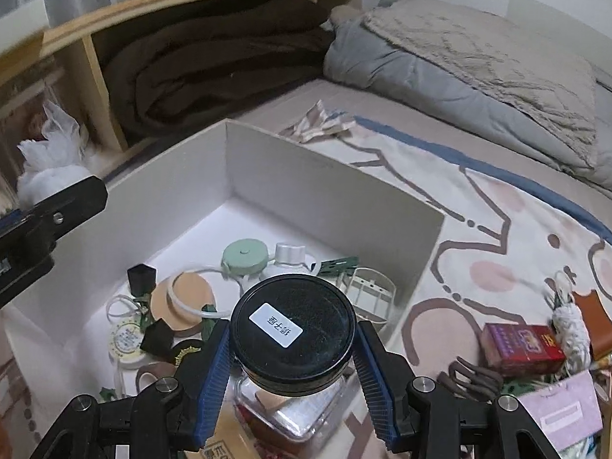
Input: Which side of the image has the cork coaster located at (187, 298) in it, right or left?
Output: left
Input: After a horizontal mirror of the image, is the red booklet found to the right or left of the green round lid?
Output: left
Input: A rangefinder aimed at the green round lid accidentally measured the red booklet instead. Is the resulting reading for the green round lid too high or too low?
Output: too low
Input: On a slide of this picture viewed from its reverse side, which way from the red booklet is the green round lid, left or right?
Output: right
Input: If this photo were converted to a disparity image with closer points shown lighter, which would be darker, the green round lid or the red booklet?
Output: the green round lid
